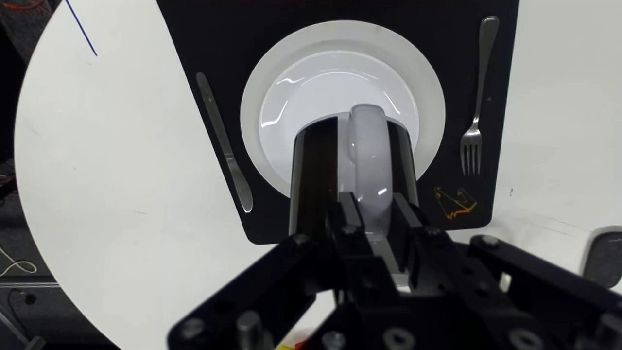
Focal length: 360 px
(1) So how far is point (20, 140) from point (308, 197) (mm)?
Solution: 529 mm
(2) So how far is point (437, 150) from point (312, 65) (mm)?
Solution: 183 mm
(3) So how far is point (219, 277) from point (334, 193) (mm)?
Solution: 509 mm
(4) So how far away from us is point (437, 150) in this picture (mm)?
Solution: 434 mm
